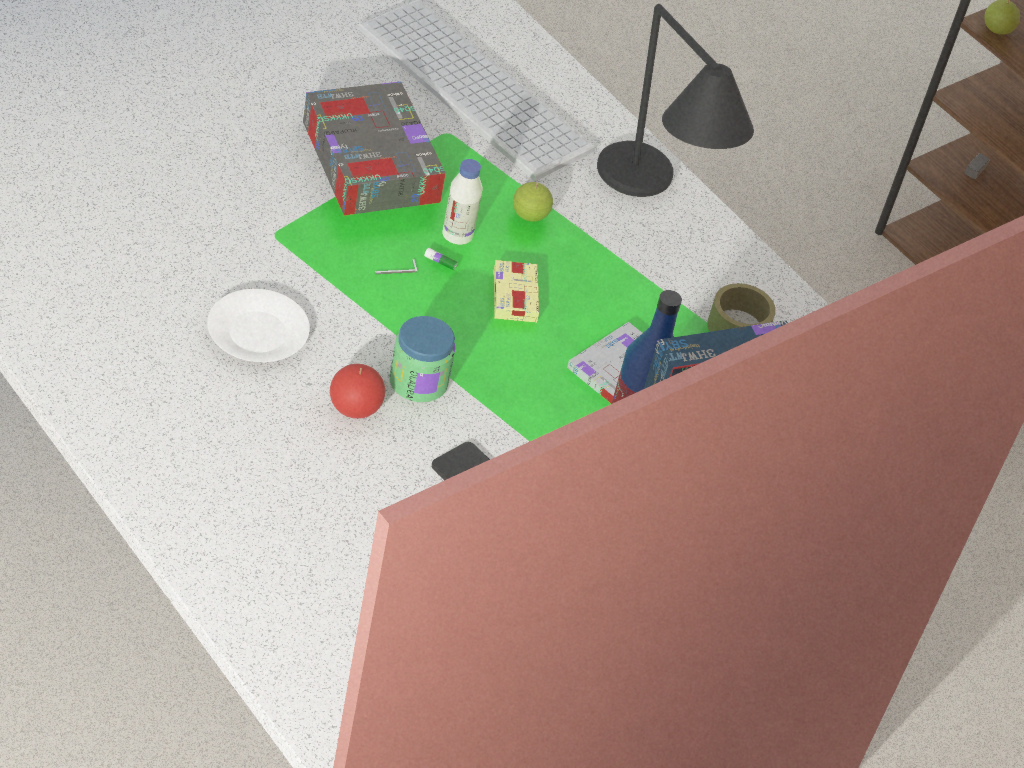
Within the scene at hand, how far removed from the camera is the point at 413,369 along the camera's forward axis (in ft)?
10.295

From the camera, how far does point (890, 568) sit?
3290 millimetres

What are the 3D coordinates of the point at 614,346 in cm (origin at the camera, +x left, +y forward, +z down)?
(-14.9, 330.4, -5.4)

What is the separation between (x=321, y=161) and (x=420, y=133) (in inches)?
6.22

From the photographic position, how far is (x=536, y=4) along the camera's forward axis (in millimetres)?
5172

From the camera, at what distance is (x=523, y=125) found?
3.606m

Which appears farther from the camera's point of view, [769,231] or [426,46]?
[769,231]

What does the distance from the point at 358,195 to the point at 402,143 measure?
0.396 feet

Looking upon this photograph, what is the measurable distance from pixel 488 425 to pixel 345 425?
20.1 centimetres

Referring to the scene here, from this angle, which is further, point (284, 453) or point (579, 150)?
point (579, 150)

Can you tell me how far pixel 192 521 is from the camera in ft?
9.794

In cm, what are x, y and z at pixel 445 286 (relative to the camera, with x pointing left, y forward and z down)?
(9.8, 335.6, -14.4)

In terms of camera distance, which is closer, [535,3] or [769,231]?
[769,231]

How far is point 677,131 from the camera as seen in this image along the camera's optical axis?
3248mm

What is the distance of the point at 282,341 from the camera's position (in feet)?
10.578

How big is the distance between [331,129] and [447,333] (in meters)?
0.478

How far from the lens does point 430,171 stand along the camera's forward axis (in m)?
3.429

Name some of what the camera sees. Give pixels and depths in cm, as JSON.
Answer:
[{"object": "jar", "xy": [422, 359], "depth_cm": 312.5}, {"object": "box", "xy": [516, 291], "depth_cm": 334.0}]
